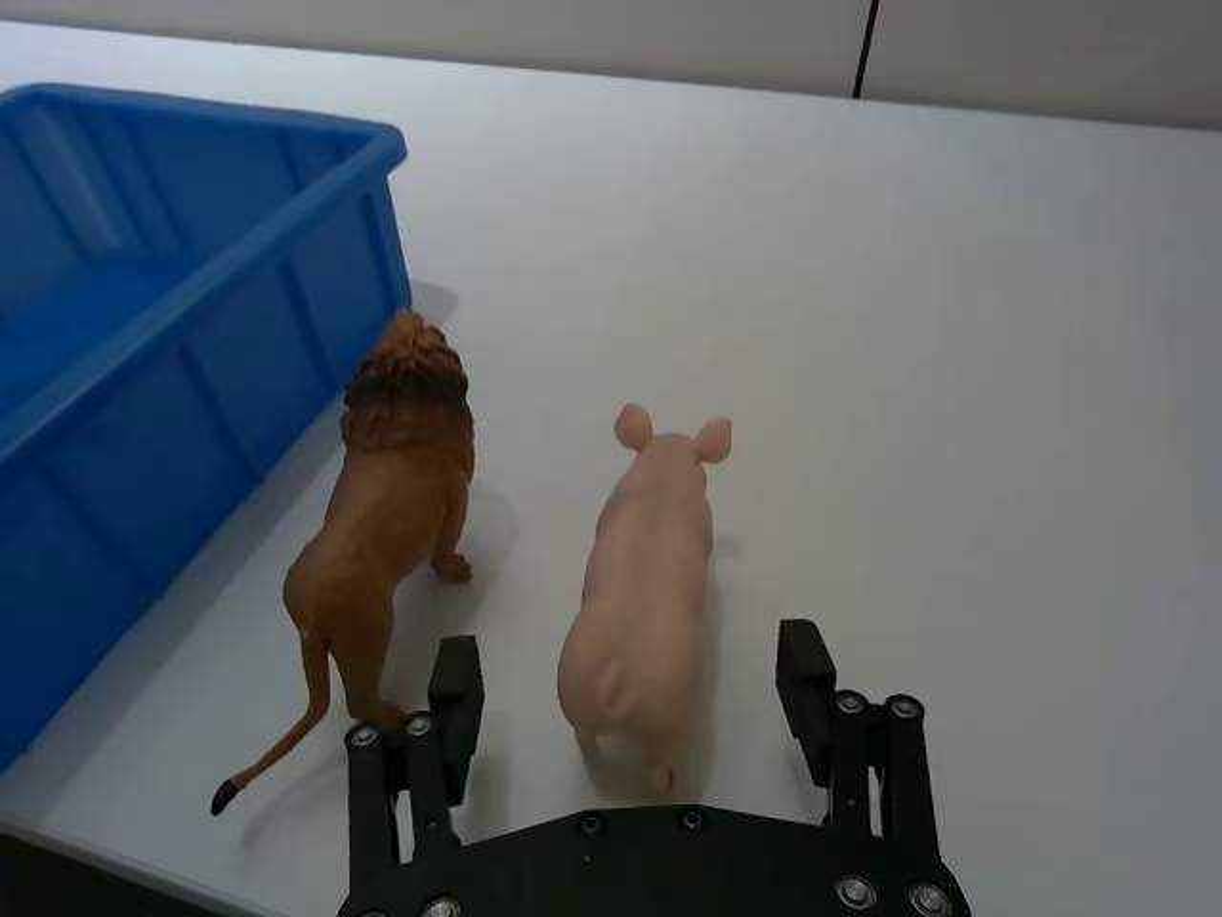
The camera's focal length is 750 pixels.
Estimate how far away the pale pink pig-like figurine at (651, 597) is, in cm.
16.1
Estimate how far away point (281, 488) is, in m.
0.24
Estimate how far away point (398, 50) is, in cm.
54.3
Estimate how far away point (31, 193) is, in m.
0.31
